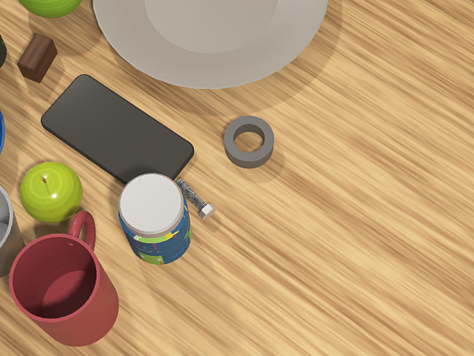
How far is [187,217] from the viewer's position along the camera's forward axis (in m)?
0.73

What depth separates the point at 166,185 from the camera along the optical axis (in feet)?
2.35

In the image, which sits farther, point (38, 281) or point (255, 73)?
point (255, 73)

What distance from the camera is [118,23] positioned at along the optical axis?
2.857 ft

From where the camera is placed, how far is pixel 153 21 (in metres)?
0.89

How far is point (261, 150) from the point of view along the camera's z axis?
812mm

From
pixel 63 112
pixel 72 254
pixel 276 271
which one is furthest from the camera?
pixel 63 112

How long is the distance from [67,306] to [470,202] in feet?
1.34

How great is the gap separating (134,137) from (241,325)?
0.22 meters

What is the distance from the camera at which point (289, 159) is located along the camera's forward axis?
0.83 metres

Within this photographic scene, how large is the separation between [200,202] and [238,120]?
0.09 metres

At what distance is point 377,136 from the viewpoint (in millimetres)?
838

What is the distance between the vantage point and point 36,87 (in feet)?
2.83

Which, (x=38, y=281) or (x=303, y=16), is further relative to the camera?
(x=303, y=16)

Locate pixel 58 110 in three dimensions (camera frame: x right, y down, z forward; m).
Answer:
(-0.185, -0.070, 0.842)

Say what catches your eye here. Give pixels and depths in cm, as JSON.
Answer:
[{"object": "phone", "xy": [115, 132], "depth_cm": 83.2}, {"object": "jar", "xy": [155, 218], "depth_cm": 70.5}]

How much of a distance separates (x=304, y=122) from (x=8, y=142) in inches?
12.10

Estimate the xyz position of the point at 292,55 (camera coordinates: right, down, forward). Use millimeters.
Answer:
(58, -128, 847)
